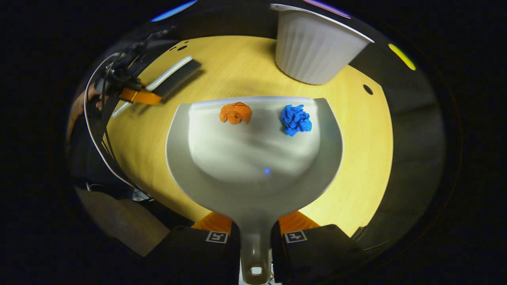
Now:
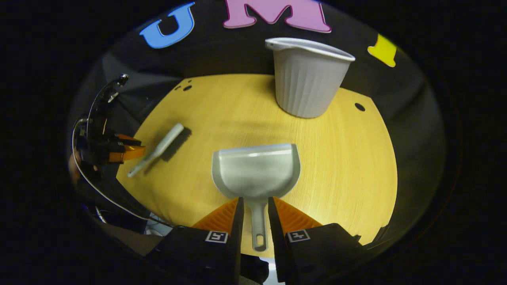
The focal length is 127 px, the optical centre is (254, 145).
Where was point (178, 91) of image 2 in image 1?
[172, 51]
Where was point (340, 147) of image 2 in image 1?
hidden
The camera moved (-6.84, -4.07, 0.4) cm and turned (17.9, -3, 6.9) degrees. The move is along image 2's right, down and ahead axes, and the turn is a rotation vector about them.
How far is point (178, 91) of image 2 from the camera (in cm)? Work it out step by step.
Match in image 1: (172, 51)
Lens distortion: too large to triangulate
Depth by eye ≈ 51.2 cm
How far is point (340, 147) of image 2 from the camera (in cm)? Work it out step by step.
Match in image 1: hidden, so can't triangulate
Depth by eye ≈ 30.1 cm
